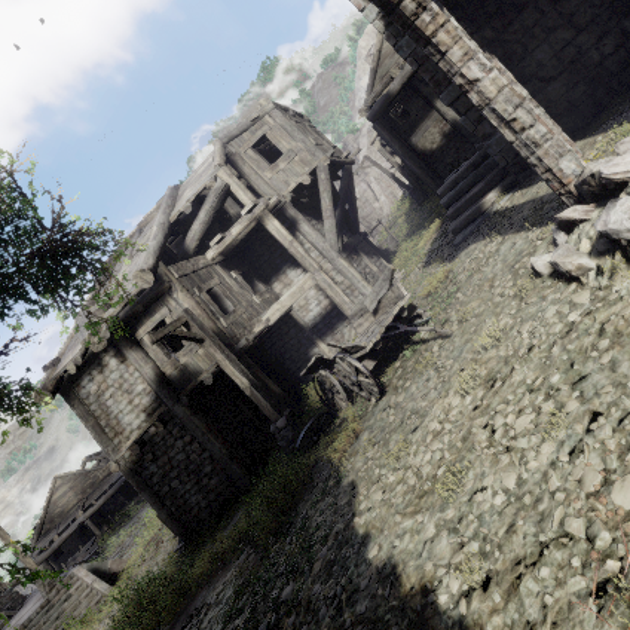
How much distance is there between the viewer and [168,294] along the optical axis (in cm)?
1358

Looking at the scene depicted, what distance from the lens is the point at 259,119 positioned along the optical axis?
1621 cm

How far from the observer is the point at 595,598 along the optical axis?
3070mm

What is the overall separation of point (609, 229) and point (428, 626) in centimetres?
415

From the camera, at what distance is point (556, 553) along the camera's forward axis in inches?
139

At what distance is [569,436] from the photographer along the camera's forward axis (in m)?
4.17

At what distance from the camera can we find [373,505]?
644cm

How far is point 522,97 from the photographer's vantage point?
7.28 meters

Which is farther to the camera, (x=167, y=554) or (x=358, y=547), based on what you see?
(x=167, y=554)

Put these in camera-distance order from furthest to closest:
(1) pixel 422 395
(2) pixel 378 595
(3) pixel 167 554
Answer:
(3) pixel 167 554
(1) pixel 422 395
(2) pixel 378 595

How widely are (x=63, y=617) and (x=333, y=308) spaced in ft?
54.8

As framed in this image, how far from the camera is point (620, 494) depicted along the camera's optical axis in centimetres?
334

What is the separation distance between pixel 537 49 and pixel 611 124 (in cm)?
276

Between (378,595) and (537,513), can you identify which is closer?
(537,513)

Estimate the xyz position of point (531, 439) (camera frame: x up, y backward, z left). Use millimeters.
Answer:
(-1146, -4521, -2051)

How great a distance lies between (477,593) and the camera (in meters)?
3.93

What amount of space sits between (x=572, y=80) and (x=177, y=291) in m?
11.3

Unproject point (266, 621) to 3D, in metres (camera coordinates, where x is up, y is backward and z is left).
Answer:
(-3.80, -6.66, 0.57)

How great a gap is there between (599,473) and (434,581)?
178 centimetres

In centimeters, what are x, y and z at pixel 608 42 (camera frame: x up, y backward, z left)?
(600, -928, -647)

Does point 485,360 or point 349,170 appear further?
point 349,170

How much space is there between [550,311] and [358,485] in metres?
3.71

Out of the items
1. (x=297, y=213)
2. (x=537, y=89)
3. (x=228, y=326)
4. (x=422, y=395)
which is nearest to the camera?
(x=422, y=395)
